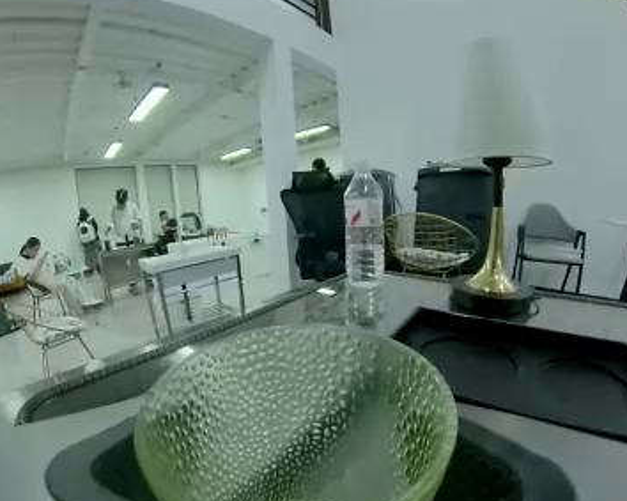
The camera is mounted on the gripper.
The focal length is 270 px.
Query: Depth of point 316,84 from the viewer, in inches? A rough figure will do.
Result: 139
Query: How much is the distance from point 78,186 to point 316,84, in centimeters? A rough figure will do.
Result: 522
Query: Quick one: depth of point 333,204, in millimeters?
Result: 2008
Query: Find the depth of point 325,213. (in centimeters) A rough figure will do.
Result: 196
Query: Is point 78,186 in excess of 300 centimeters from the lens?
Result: yep
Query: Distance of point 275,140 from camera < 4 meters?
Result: yep
